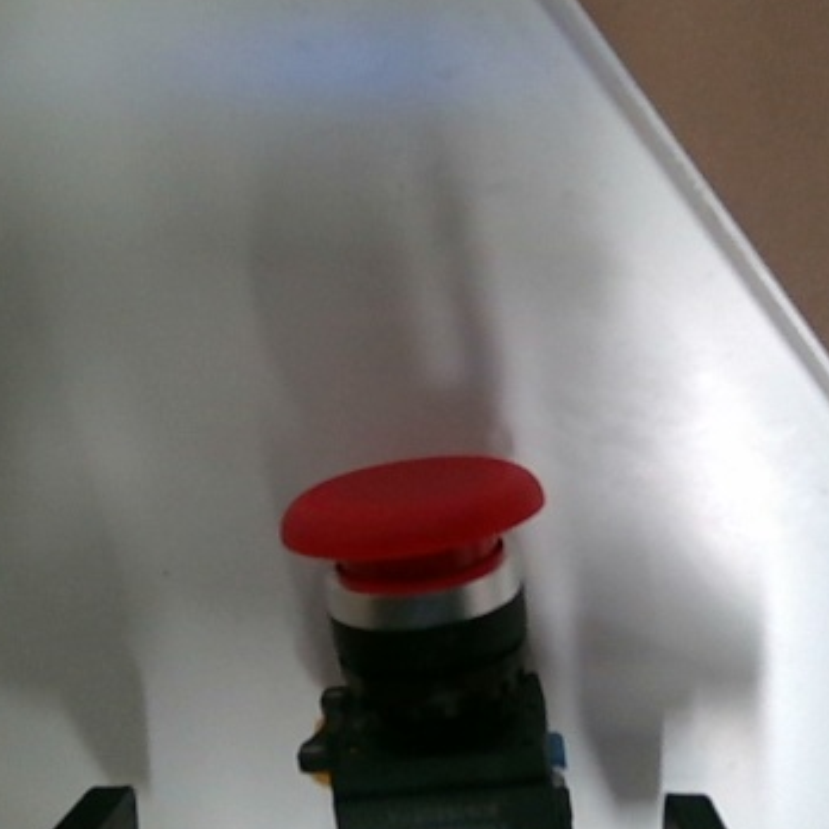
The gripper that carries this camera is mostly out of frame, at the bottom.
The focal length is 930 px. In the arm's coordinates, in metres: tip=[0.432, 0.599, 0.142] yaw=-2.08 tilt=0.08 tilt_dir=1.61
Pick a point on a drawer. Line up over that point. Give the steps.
Drawer: pixel (60, 241)
Going straight down, the gripper lands at: (409, 818)
Gap right in the image ~ -0.057 m
Gap up in the image ~ 0.101 m
Image right, in the arm's axes = (cos(yaw), sin(yaw)) = (cos(-2.08), sin(-2.08)) = (-0.487, -0.873)
Image up, in the arm's axes = (-sin(yaw), cos(yaw)) = (0.873, -0.487)
Move = gap right * image right + gap up * image up = -0.057 * (-0.487, -0.873) + 0.101 * (0.873, -0.487) = (0.116, 0.001) m
New position = tip + move = (0.432, 0.599) + (0.116, 0.001) = (0.548, 0.600) m
Length of the move = sqrt(0.116**2 + 0.001**2) = 0.116 m
Already lined up (within 0.02 m)? 0.116 >= 0.02, so no
